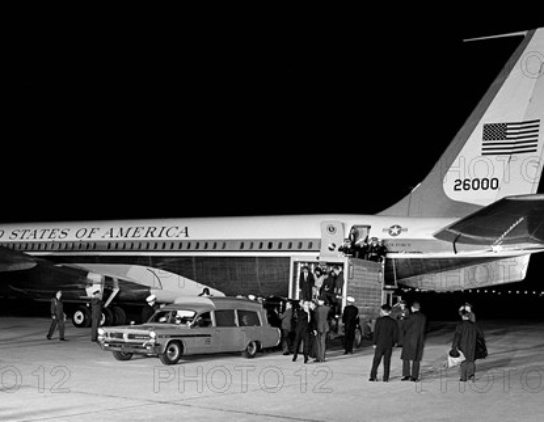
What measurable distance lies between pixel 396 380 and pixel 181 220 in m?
15.3

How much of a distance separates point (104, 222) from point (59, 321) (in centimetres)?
941

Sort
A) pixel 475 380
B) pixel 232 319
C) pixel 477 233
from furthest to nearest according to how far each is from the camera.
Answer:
pixel 477 233 → pixel 232 319 → pixel 475 380

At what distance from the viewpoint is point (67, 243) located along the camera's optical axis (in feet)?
107

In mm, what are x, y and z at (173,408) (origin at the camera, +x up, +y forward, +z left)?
(-2914, 12249, 1453)

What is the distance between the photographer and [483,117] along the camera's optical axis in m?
25.4

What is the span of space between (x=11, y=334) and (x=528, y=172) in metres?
16.0

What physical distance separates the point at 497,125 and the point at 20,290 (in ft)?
54.6

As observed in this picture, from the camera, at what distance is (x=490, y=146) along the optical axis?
25321mm

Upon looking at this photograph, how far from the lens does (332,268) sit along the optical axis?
24.4m

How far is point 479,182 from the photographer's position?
25477 millimetres

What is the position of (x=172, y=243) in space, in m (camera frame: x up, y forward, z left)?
(-1.14, 29.69, 3.54)

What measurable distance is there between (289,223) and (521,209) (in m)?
8.27

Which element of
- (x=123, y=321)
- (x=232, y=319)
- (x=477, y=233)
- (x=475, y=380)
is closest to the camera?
(x=475, y=380)

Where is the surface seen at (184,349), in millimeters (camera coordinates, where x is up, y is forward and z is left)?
(-3030, 18217, 1925)

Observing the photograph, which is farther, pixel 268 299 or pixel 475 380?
pixel 268 299

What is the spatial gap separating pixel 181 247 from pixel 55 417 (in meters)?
18.2

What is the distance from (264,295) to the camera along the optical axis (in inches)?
1096

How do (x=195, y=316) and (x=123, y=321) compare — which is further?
(x=123, y=321)

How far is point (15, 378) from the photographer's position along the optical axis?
15.1 meters

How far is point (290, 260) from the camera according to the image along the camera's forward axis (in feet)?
87.7

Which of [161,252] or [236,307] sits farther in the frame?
[161,252]

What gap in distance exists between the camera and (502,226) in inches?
889
